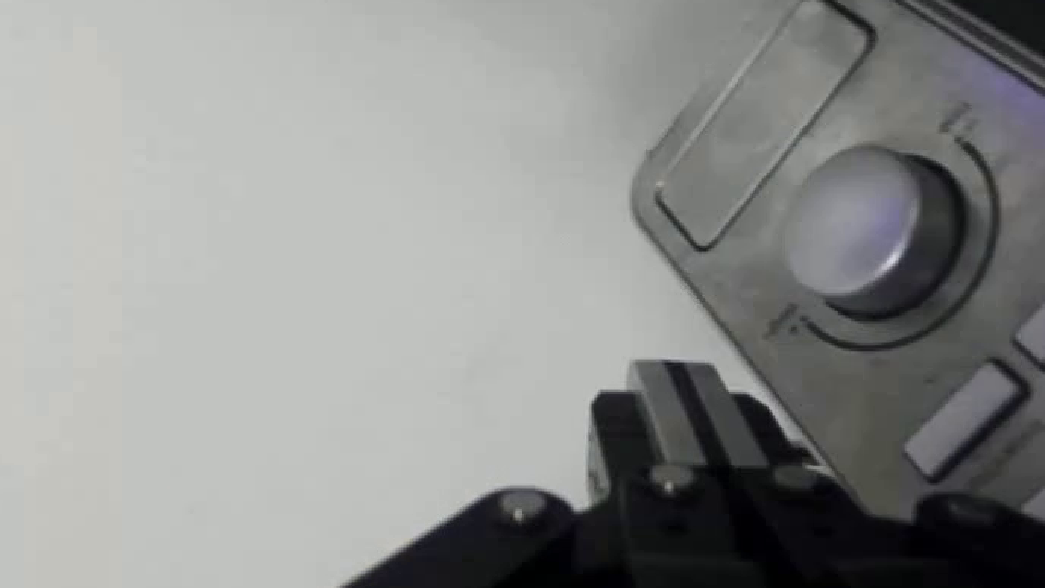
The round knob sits 0.195 metres from the camera.
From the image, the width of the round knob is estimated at 0.033 metres.
